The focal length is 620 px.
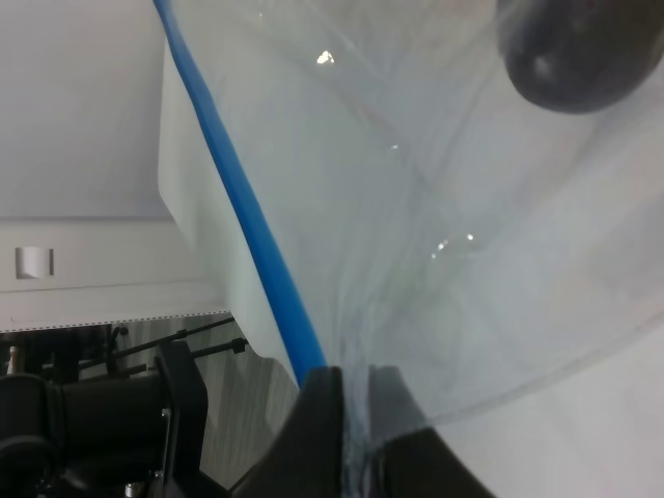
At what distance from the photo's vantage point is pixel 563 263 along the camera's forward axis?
264mm

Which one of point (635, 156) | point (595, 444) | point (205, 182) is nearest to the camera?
point (595, 444)

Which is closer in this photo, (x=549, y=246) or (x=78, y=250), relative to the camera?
(x=549, y=246)

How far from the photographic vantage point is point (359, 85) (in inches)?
15.93

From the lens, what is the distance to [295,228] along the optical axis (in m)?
0.462

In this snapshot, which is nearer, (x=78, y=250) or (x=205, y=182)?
(x=205, y=182)

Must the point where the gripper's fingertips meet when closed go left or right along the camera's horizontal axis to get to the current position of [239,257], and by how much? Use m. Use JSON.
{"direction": "left", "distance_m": 0.089}

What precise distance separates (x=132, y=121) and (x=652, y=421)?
846 millimetres

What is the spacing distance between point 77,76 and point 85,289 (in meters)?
0.689

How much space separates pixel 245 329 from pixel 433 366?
0.270 metres

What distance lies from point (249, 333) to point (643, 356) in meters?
0.383

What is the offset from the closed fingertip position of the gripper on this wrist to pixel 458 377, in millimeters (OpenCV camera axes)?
(60, 32, 196)

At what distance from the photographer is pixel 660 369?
0.717 feet

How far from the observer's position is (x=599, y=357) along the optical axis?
0.245m

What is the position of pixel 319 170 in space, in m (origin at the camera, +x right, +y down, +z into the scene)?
(-0.008, -0.058, 0.442)

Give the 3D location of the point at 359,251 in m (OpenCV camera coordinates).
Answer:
(0.019, -0.001, 0.395)

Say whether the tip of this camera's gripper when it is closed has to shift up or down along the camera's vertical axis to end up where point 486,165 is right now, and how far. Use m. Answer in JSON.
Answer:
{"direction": "up", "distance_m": 0.073}

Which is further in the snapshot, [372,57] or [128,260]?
[128,260]

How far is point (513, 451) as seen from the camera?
0.284 metres

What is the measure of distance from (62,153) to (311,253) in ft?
1.841

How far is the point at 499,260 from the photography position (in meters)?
0.293

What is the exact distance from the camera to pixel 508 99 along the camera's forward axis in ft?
0.959

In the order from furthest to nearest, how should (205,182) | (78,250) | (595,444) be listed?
(78,250) > (205,182) > (595,444)

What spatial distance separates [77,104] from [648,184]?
29.12 inches

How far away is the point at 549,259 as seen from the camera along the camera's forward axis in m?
0.270

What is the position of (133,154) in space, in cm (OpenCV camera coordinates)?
(-27.9, -14.1, 89.3)

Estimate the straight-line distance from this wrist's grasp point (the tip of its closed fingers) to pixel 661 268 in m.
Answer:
0.158
